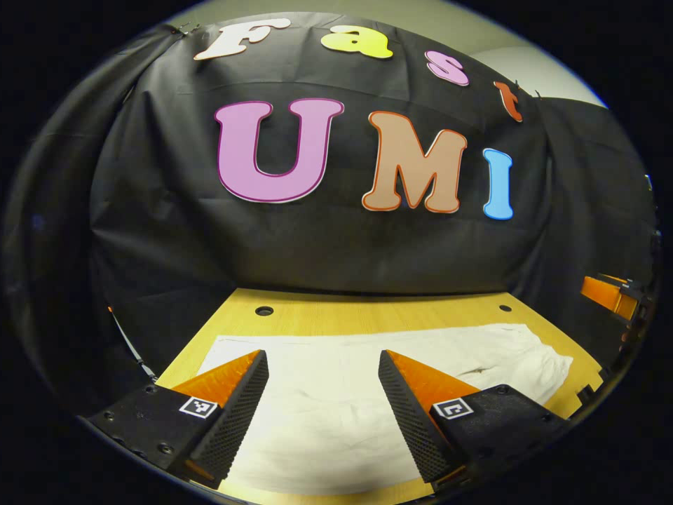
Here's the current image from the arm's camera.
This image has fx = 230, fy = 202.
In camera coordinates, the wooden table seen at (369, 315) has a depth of 0.536 metres.
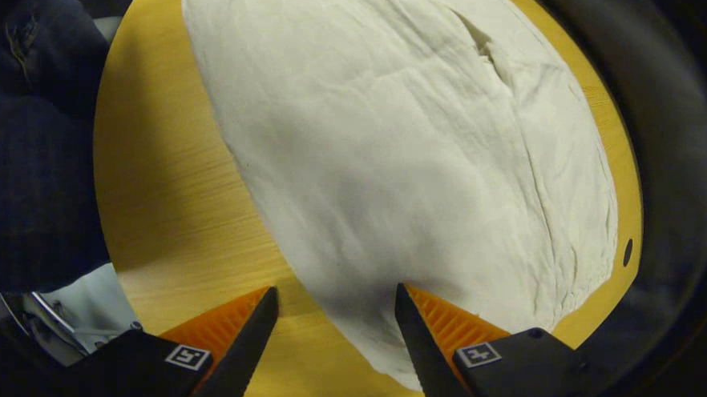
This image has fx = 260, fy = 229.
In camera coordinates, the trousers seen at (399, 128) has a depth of 0.151 metres.
